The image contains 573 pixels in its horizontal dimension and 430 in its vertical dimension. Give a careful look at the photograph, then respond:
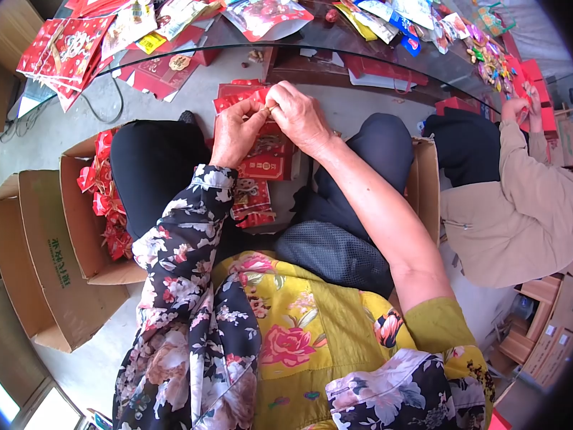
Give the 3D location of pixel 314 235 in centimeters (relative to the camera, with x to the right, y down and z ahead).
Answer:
(4.6, 3.4, 36.0)

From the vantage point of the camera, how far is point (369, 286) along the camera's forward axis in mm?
336

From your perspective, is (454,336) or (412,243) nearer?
(454,336)

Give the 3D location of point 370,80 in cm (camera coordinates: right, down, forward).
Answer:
(32.6, -49.4, 66.8)

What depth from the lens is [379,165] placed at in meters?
0.32

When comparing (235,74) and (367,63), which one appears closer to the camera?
(367,63)

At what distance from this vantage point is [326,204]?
43.4 centimetres

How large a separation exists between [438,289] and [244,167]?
1.657 feet

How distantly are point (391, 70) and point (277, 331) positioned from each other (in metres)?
0.78

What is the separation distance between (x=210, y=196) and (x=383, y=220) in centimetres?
23.9

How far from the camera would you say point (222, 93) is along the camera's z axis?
1.659 ft

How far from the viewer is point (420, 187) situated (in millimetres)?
696

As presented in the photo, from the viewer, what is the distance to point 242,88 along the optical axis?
521mm

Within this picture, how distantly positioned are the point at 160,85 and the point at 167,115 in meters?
0.14

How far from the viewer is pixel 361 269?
1.089 ft

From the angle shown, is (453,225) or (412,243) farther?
(453,225)

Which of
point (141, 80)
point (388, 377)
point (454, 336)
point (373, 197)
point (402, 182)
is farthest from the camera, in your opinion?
point (141, 80)

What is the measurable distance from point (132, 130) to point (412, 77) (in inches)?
32.69

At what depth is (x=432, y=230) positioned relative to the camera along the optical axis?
618 millimetres

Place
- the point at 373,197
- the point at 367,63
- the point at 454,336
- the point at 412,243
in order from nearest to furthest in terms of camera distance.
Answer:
1. the point at 454,336
2. the point at 412,243
3. the point at 373,197
4. the point at 367,63

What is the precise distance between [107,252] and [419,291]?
80.6 cm

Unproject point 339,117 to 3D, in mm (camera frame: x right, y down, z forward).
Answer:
(220, -388, 813)

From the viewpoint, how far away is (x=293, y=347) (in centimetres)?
21.7
